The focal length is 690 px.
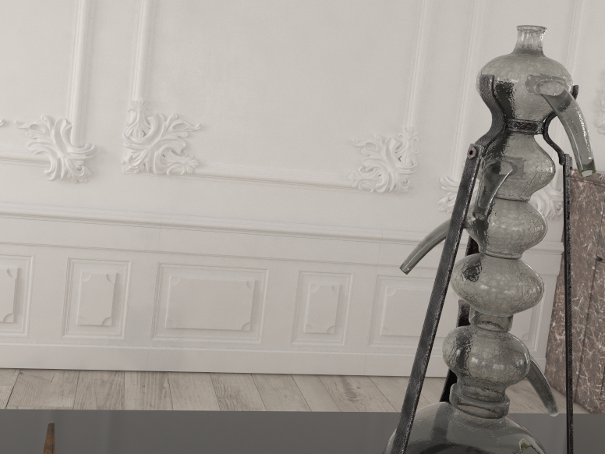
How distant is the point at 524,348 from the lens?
0.82 metres

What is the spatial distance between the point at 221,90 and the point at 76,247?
1.05 meters

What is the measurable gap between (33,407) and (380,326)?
180 cm

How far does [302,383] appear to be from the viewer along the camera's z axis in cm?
366

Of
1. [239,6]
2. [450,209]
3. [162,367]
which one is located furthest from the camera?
[450,209]

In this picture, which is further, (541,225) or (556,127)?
(556,127)

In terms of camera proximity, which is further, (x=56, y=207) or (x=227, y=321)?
(x=227, y=321)

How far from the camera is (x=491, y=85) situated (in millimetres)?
754

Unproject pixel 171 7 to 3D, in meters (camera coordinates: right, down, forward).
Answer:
(-0.63, -1.06, 3.23)

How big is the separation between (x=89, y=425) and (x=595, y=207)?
328cm

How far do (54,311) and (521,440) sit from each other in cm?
294

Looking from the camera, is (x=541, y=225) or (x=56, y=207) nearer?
(x=541, y=225)

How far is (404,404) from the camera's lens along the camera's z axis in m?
0.81

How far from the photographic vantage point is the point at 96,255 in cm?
337

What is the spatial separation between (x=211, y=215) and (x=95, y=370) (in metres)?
0.96

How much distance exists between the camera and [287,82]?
3445 millimetres

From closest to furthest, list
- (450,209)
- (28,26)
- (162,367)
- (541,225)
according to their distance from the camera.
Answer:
(541,225)
(28,26)
(162,367)
(450,209)

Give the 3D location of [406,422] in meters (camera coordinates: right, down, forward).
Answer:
(0.12, 0.22, 0.80)

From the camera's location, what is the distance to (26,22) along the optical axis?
10.1ft

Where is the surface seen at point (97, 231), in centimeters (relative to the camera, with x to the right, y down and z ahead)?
(-100, 2, 334)

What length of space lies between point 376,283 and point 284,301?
0.52 metres

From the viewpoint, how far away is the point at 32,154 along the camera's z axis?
3187mm

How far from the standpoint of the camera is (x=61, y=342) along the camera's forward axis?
3415 mm
